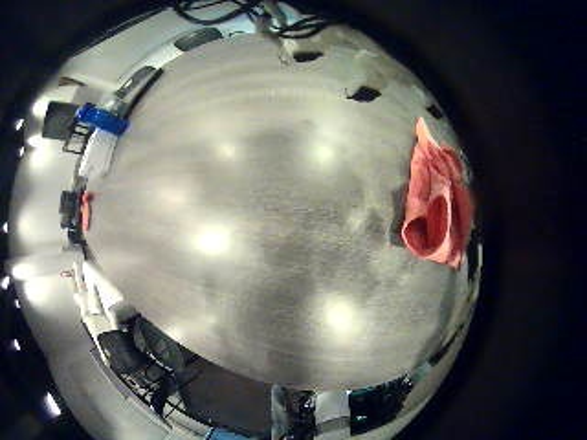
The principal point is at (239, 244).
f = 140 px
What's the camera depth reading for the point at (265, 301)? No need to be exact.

7 inches

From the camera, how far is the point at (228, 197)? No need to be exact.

8 inches

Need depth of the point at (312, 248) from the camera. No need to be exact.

6 inches

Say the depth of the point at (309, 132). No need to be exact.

6 inches

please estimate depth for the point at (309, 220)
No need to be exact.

6 inches

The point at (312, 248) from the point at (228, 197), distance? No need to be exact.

5 inches

